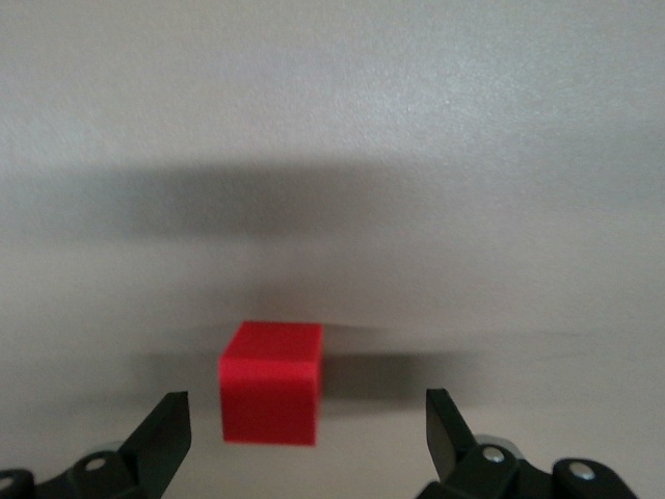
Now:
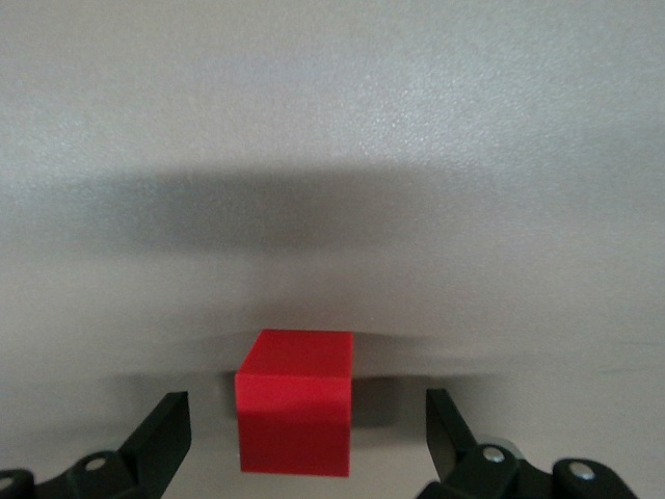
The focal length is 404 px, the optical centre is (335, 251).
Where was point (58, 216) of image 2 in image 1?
[63, 206]
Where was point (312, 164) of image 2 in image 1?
[301, 160]
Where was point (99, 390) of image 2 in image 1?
[101, 368]
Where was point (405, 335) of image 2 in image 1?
[385, 316]
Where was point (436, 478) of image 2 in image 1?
on the gripper
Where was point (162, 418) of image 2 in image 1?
on the gripper
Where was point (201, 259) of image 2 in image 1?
[197, 246]
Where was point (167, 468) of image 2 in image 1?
on the gripper
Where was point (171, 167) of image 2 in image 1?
[170, 161]
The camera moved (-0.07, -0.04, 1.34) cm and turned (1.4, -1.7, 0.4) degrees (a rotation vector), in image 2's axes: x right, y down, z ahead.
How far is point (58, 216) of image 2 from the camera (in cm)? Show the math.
Same point in image 1: (63, 206)
Lens distortion: small
Corrected for the turn = (63, 206) rotated by (-1.4, 1.7, -0.4) degrees = (80, 219)
Parallax in x = 80 - 58 = 22 px
Pixels from centre = 80 - 335 = -255 px
Depth = (focal length * move right - pixels from centre * move ahead) / parallax = (404 * (-0.07) - (-255) * 1.34) / 22 = (-28.28 - (-341.7)) / 22 = 313.42 / 22 = 14.2 cm
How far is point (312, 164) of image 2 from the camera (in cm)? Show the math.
Same point in image 1: (301, 160)
Lens distortion: small
Corrected for the turn = (301, 160) rotated by (-1.4, 1.7, -0.4) degrees = (313, 171)
Parallax in y = 171 - 164 = 7 px, too small to triangulate
Depth by eye: about 13.5 cm
